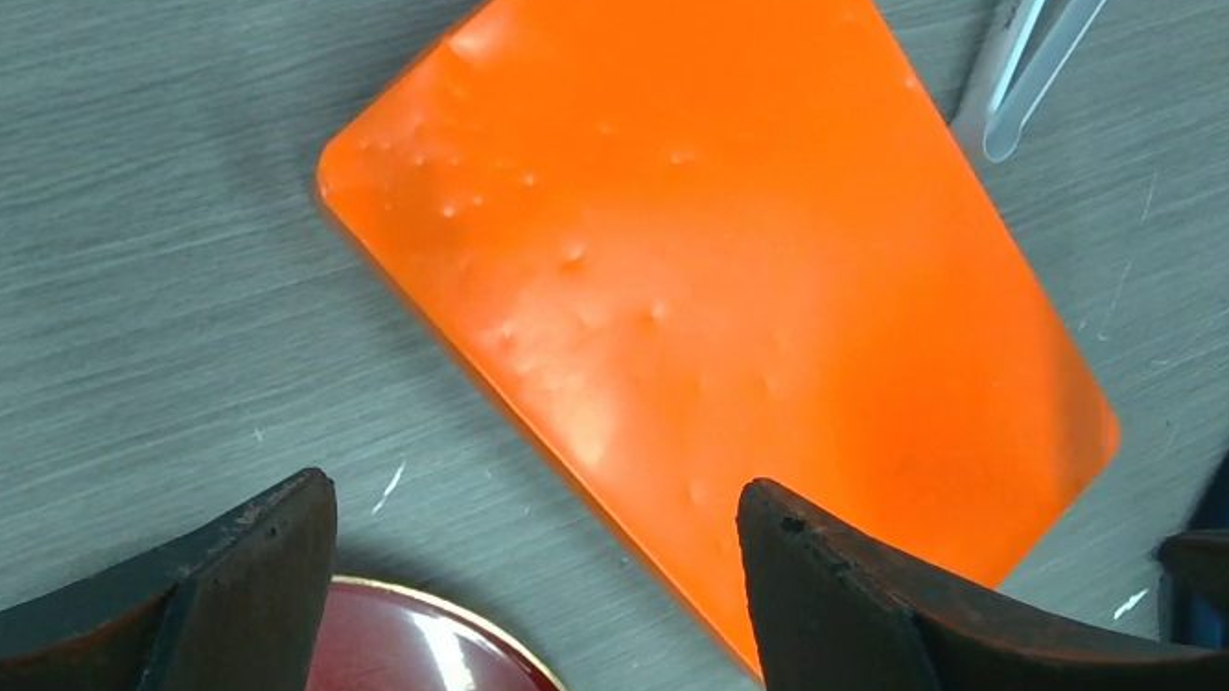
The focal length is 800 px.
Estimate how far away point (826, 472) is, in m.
0.311
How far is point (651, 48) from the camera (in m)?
0.264
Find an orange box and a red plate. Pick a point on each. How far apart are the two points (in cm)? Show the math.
Orange box: pixel (653, 185), depth ≈ 27.1 cm
Red plate: pixel (419, 673), depth ≈ 34.2 cm
Gap across the image ≈ 21.2 cm
Depth gap = 34.2 - 27.1 = 7.1 cm
Total distance = sqrt(gap across the image^2 + depth gap^2) = sqrt(21.2^2 + 7.1^2) = 22.4 cm
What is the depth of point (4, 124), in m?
0.271
